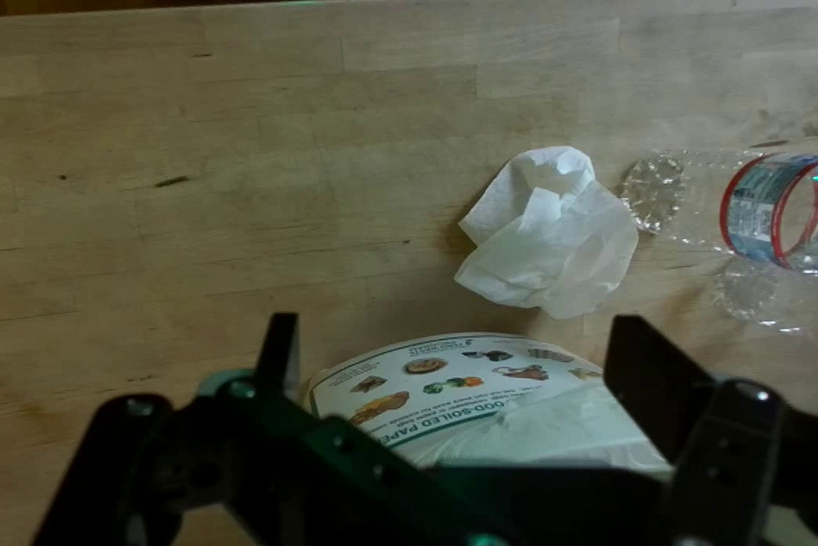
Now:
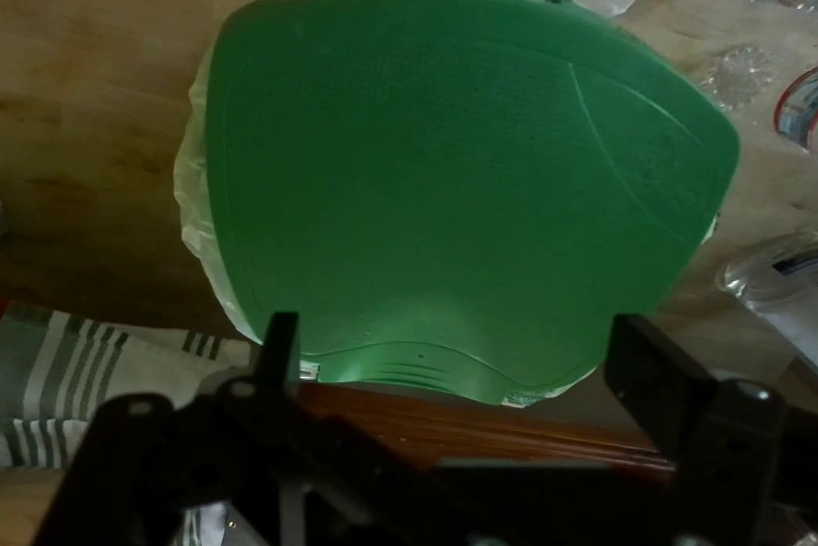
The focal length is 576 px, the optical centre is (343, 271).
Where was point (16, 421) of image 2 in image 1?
out of view
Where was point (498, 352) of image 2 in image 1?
out of view
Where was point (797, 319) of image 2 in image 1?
out of view
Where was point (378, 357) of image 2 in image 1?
out of view
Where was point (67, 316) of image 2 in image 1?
out of view
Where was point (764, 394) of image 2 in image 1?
on the gripper
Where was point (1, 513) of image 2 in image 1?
out of view
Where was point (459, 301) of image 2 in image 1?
out of view
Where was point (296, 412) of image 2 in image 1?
on the gripper
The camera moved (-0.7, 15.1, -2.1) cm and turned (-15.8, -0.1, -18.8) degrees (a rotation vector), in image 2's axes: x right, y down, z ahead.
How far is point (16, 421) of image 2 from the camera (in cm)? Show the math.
In image 1: out of view, so can't triangulate
Depth ~ 43.0 cm
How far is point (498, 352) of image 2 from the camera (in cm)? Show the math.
In image 1: out of view, so can't triangulate
Depth ~ 32.7 cm
